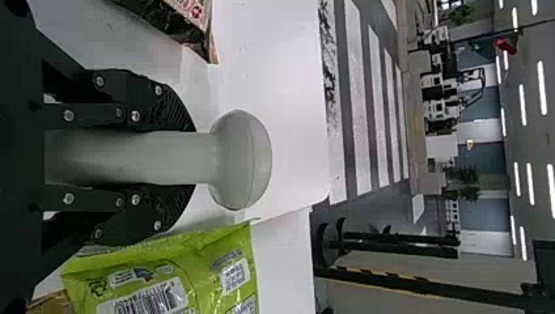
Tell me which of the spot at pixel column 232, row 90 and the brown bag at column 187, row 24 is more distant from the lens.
The spot at pixel column 232, row 90, it's more distant.
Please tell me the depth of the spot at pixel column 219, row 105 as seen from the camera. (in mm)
Somewhere near 295 mm.
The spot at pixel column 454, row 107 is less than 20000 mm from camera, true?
yes
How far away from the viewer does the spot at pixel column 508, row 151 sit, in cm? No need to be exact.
1117 cm, roughly.
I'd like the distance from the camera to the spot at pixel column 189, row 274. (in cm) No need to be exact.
Maybe 21 cm.
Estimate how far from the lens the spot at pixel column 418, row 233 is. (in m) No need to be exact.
Depth: 6.38 m.
